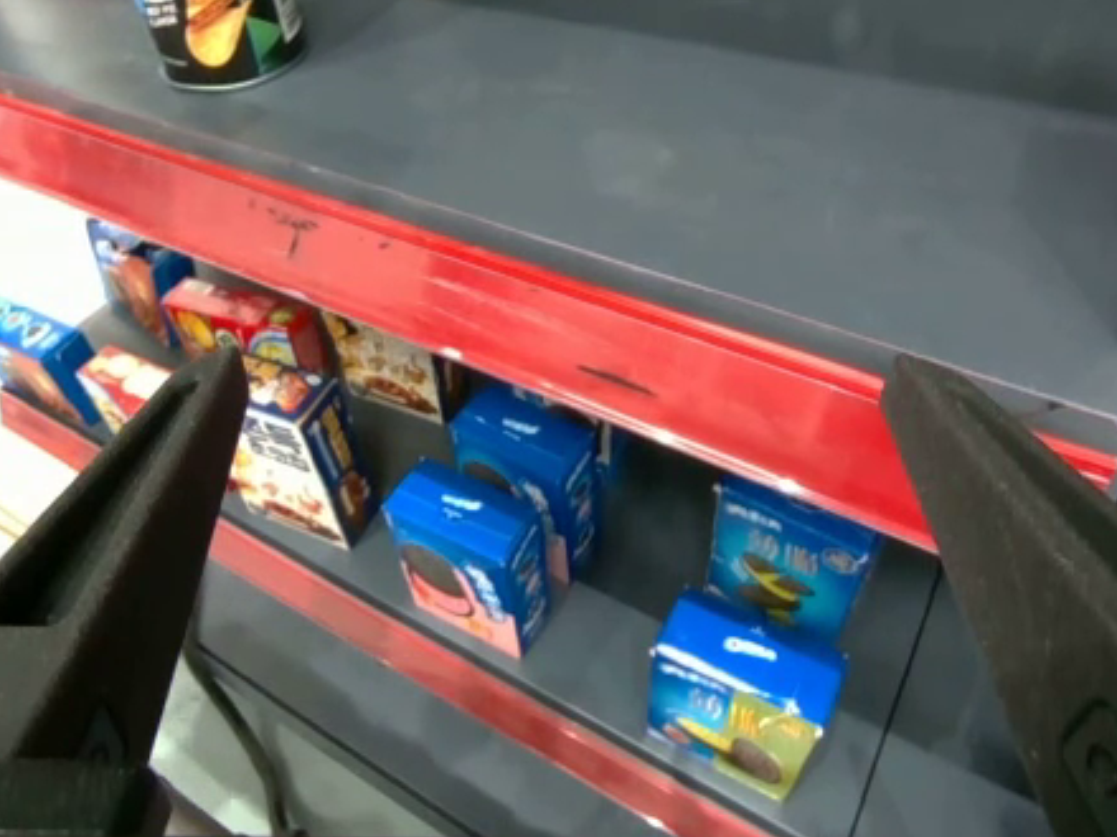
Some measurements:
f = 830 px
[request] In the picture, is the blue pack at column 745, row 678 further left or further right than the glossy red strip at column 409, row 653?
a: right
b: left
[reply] a
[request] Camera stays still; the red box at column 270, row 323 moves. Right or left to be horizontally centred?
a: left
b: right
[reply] b
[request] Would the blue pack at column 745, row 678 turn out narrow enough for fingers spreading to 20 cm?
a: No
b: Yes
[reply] b
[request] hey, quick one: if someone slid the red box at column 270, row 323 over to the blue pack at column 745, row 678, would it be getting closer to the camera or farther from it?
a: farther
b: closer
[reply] b
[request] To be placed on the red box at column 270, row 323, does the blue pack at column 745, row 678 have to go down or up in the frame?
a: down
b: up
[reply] b
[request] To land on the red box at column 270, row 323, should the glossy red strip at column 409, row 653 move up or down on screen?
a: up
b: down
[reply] a
